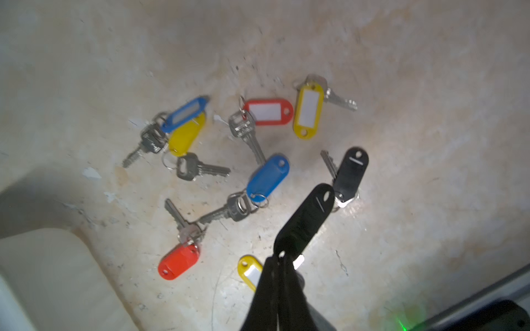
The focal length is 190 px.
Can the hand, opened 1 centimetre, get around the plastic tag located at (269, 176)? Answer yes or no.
No
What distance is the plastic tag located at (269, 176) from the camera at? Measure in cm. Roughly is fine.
Around 18 centimetres
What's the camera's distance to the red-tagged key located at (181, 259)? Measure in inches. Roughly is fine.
Around 7 inches
